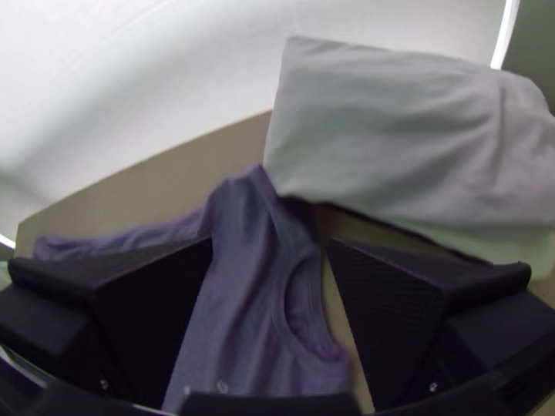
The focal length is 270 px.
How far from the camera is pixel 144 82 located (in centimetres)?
35.0

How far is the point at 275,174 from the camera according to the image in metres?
0.24

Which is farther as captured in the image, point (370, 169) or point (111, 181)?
point (111, 181)

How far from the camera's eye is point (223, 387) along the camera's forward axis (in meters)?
0.26

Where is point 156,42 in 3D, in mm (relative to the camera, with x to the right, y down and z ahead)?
(-175, -233, 296)

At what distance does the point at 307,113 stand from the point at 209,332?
10.49 inches

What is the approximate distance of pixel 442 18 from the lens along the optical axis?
324 millimetres

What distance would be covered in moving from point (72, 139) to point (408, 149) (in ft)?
1.85

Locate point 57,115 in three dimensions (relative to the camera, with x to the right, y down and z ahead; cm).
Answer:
(-41.0, -15.6, 34.1)

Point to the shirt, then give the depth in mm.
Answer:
(240, 308), 292 mm

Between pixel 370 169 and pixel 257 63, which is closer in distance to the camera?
pixel 370 169

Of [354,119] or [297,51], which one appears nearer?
[354,119]

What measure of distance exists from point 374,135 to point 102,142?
0.49 m

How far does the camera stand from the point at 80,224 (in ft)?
1.40

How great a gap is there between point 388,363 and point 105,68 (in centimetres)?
46.1

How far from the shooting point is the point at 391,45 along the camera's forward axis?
0.37 meters

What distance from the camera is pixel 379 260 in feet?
0.23

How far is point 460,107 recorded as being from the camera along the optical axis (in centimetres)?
16.9
